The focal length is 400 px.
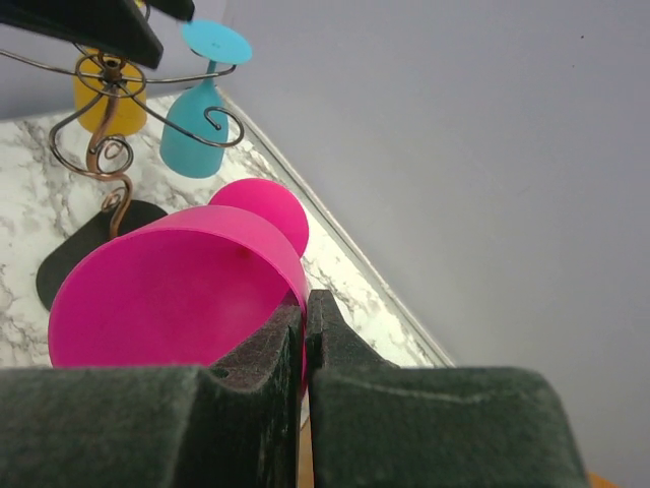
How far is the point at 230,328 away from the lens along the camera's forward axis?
18.9 cm

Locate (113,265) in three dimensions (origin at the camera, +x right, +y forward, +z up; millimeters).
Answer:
(-76, 141, -7)

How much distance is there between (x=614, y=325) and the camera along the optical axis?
0.541 metres

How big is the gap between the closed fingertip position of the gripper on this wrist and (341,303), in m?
0.584

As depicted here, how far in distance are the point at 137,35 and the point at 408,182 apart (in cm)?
53.7

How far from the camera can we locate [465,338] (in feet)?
2.381

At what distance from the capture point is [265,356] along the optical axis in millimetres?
85

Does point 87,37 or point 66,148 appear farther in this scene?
point 66,148

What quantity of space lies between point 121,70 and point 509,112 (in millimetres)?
462

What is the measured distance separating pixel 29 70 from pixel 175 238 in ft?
2.295

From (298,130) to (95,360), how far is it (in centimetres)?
72.4

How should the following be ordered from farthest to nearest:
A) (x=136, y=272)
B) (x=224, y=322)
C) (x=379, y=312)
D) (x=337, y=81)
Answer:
(x=379, y=312) > (x=337, y=81) > (x=224, y=322) > (x=136, y=272)

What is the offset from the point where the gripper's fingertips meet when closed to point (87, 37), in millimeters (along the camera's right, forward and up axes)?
(-109, 42, 119)

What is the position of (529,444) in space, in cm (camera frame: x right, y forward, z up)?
(1.6, 3.1, -1.5)

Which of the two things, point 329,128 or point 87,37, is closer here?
point 87,37

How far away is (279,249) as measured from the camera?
0.149 metres

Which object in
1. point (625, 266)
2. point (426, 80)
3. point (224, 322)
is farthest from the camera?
point (426, 80)

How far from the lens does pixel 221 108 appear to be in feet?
1.556

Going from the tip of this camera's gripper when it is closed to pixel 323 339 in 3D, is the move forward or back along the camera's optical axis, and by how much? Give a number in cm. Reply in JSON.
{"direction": "back", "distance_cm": 5.4}

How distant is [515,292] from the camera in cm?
62.3

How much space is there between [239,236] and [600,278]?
1.847 ft

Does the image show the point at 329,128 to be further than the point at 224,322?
Yes

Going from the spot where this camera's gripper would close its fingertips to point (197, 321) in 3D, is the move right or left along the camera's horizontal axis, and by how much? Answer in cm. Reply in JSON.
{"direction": "left", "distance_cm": 5.3}

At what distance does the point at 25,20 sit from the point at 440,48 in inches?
20.12

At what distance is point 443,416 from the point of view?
0.032 meters

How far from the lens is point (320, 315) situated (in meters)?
0.112

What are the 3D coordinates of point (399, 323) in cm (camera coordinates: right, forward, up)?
(13.7, 75.6, -14.7)
